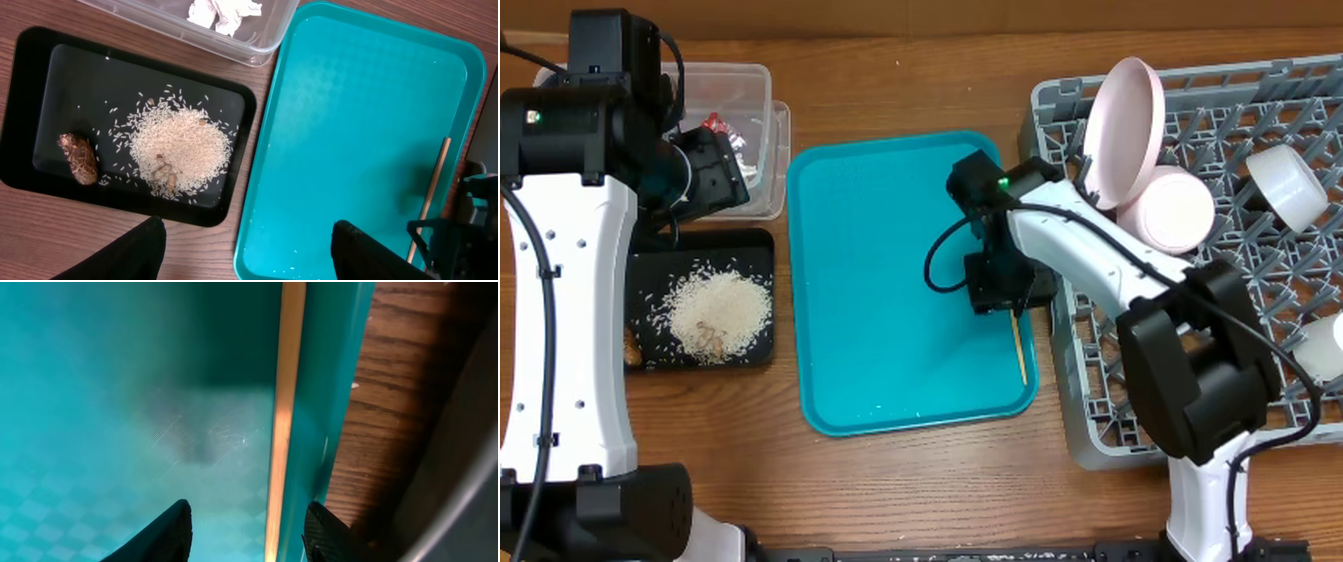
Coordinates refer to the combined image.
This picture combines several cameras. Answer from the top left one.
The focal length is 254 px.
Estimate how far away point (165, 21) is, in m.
0.288
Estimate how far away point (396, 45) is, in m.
0.357
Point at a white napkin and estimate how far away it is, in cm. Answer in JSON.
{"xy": [221, 11], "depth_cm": 29.1}
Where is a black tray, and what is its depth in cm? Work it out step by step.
Location: (53, 86)
Opposite edges: (101, 204), (141, 57)
Span in the image = √((141 - 101)² + (204 - 57)²) = 152 px
Actual span ≈ 19.8 cm
Depth = focal length × actual span / span in the image = 254 × 19.8 / 152 = 33.1 cm
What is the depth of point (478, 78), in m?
0.369
